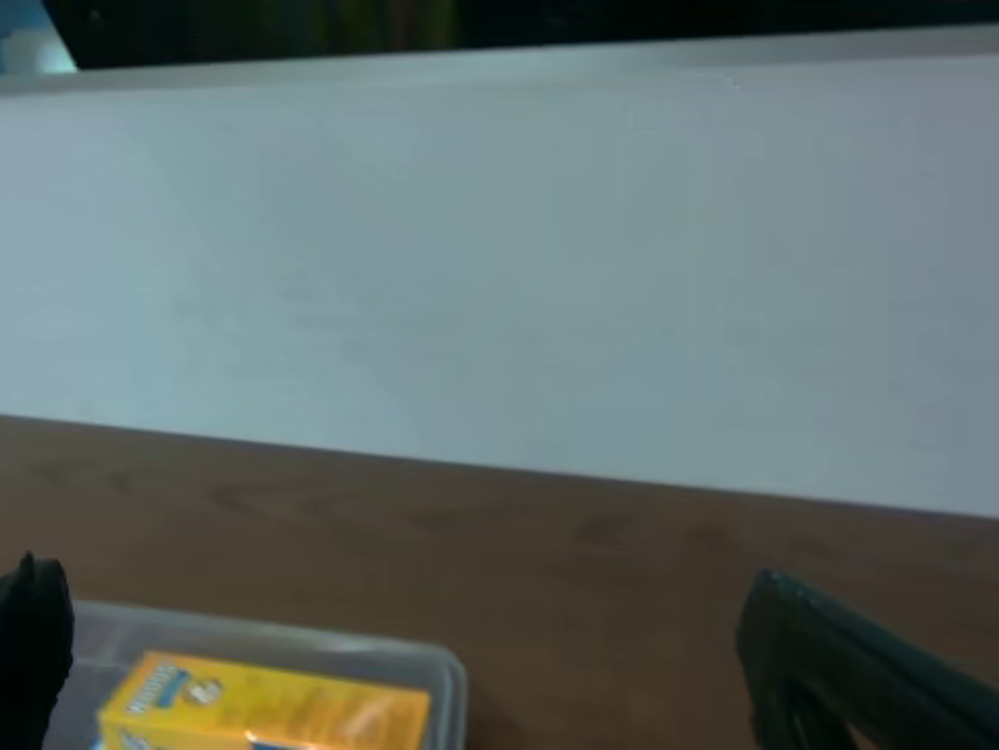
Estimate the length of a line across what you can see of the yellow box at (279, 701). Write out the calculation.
Physical size ≈ 14.2 cm
Opposite edges: (109, 701), (427, 701)
Size in pixels = 427 - 109 = 318 px
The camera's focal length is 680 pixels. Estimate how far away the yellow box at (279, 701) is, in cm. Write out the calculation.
Depth = focal length * physical size / size in pixels = 680 * 14.2 / 318 = 30.4 cm
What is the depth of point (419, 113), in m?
0.567
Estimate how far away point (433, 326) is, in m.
0.626
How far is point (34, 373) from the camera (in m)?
0.769
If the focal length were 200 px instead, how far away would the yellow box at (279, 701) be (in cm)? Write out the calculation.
Depth = focal length * physical size / size in pixels = 200 * 14.2 / 318 = 8.9 cm
